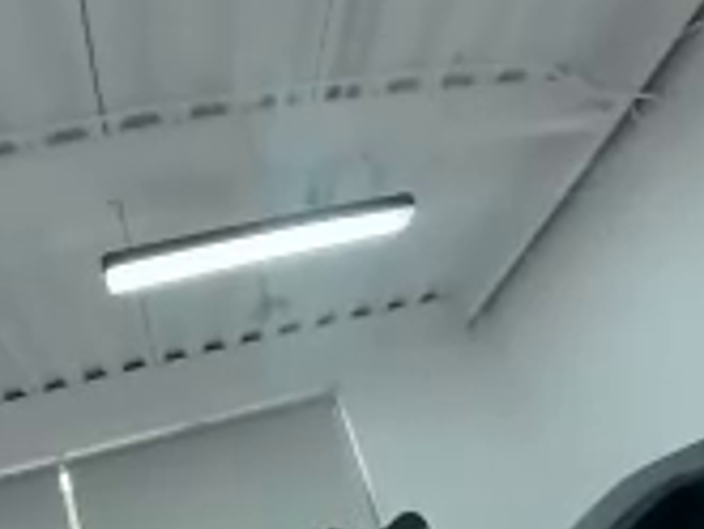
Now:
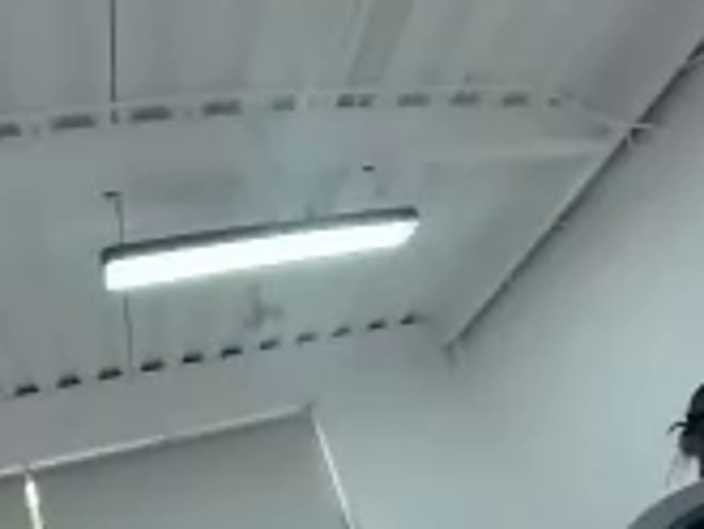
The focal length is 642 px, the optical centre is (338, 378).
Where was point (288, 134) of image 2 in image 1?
[277, 130]
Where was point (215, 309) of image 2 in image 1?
[226, 302]
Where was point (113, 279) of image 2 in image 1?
[115, 283]
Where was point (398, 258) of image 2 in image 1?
[402, 242]
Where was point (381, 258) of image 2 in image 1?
[384, 243]
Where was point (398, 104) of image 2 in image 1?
[388, 91]
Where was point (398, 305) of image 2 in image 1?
[416, 284]
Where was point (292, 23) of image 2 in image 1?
[268, 22]
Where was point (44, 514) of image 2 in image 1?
[79, 501]
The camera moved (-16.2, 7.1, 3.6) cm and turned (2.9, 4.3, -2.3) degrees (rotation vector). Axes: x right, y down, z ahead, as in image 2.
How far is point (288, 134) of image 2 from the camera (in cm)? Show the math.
Same point in image 1: (277, 130)
Lens distortion: too large to triangulate
Depth ≈ 203.2 cm
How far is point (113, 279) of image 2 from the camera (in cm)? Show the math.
Same point in image 1: (115, 283)
Lens distortion: too large to triangulate
Depth ≈ 198.7 cm
